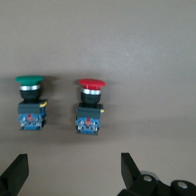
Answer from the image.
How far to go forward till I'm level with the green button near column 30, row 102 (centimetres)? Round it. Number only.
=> 7
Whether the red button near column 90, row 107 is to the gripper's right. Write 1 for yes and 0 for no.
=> 1
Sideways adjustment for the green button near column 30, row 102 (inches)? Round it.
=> 3 left
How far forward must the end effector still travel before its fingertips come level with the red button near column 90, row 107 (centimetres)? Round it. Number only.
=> 7
